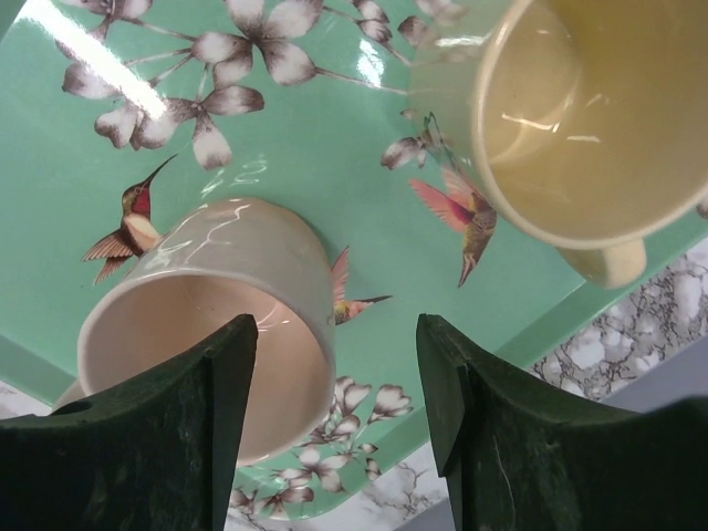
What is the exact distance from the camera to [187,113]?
0.640 ft

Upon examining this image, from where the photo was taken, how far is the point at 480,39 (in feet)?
0.370

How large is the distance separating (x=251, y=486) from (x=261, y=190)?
0.689ft

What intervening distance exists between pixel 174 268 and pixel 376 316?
0.137 m

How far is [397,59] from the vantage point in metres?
0.191

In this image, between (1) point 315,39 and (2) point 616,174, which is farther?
(1) point 315,39

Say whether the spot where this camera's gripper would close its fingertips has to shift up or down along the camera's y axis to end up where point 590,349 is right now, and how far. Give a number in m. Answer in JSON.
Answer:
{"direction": "down", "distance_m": 0.034}

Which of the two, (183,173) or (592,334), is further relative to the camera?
(592,334)

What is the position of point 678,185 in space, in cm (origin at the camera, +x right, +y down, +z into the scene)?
(9.7, -2.5, 13.0)

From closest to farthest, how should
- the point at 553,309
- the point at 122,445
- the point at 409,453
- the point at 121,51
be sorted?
the point at 122,445, the point at 121,51, the point at 553,309, the point at 409,453

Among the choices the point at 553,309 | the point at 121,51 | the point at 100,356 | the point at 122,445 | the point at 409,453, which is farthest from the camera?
the point at 409,453

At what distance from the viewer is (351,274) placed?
236 millimetres

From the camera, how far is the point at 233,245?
0.508 feet

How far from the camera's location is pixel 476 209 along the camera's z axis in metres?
0.224

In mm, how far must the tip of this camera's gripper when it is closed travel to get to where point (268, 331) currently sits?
97

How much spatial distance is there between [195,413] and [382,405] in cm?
20.6

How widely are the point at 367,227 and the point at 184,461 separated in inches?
6.19

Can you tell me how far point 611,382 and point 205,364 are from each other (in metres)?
0.286

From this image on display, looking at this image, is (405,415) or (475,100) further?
(405,415)

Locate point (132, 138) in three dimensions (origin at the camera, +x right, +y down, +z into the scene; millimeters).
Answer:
(-103, -59, 199)

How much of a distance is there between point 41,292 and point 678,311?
0.371 metres

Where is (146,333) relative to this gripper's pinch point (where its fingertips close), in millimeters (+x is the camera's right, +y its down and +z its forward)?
(-82, 10, 34)

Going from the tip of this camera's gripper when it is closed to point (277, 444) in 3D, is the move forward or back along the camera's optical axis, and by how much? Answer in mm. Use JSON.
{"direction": "forward", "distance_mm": 20}

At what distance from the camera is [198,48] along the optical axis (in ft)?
0.603

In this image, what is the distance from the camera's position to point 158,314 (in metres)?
0.195

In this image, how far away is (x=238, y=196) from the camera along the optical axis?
0.699ft

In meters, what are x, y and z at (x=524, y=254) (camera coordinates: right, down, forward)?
(0.092, -0.007, 0.237)
